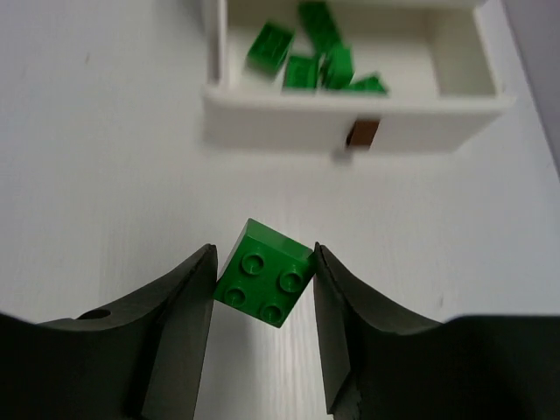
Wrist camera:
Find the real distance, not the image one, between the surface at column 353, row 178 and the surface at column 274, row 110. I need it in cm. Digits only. 11.4
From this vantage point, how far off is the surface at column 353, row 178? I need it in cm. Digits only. 33.2
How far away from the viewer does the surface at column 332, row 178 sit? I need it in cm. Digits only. 32.9
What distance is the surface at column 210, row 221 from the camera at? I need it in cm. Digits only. 30.2
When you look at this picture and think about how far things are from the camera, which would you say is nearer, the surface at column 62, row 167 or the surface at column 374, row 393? surface at column 374, row 393
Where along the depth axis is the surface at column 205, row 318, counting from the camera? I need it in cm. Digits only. 12.2
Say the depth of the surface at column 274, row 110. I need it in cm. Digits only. 25.8
